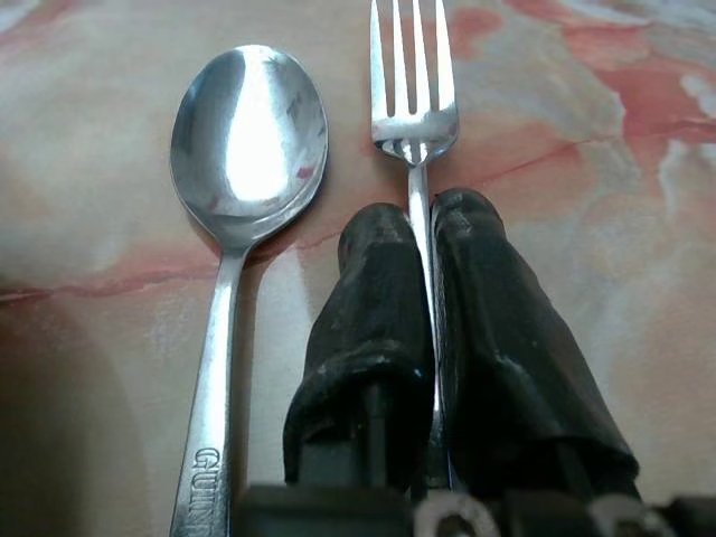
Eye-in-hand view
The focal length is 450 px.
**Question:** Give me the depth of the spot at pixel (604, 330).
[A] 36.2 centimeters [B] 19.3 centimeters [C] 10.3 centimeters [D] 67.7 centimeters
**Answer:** [C] 10.3 centimeters

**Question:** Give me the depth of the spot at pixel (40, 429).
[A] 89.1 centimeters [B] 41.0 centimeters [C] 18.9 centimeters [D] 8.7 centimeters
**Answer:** [D] 8.7 centimeters

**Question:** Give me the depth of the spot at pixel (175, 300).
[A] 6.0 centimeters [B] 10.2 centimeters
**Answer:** [B] 10.2 centimeters

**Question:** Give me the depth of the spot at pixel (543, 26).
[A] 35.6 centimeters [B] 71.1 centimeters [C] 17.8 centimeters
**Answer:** [C] 17.8 centimeters

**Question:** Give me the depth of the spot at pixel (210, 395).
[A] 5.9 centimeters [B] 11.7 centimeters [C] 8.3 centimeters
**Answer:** [C] 8.3 centimeters

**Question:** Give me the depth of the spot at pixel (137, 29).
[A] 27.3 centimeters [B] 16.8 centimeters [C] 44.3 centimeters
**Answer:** [B] 16.8 centimeters

